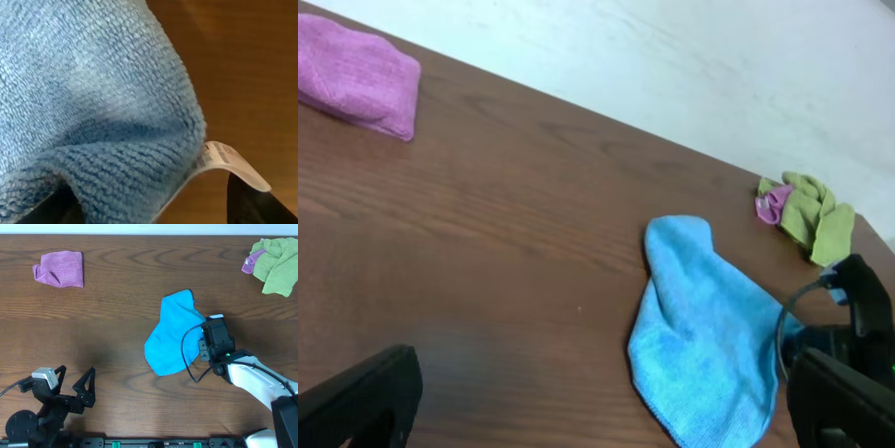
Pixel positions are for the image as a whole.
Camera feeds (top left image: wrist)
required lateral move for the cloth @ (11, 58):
left
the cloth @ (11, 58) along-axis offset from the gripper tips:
0.037 meters
